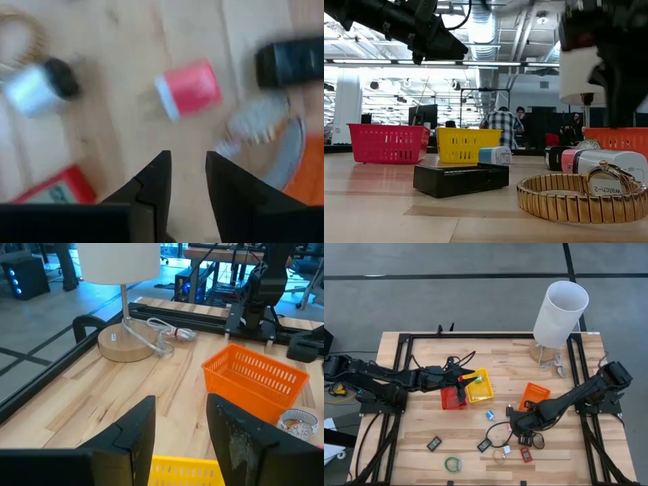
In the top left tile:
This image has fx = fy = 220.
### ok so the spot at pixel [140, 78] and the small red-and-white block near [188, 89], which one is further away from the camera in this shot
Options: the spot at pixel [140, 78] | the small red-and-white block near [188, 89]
the spot at pixel [140, 78]

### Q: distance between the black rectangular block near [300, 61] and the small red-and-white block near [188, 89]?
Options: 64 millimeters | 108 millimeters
64 millimeters

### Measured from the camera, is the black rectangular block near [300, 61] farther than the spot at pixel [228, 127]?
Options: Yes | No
No

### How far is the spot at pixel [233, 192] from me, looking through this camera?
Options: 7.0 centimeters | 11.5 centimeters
7.0 centimeters

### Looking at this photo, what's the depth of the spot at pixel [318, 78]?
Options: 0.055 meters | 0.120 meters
0.120 meters

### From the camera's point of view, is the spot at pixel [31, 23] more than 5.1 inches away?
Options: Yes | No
Yes

